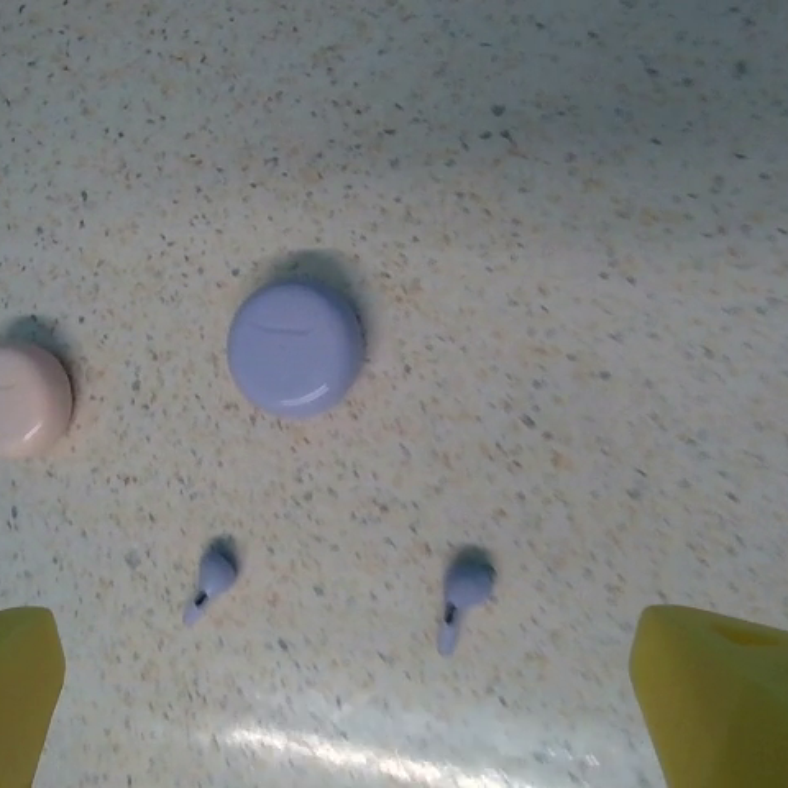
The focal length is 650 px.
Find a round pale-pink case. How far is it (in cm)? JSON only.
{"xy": [18, 399], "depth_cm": 25.8}
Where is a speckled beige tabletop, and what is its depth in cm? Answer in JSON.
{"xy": [629, 247], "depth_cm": 20.4}
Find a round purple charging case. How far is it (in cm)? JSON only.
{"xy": [296, 347], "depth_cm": 21.9}
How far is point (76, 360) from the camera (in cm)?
27.3
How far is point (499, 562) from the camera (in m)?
0.218
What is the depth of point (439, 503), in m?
0.225
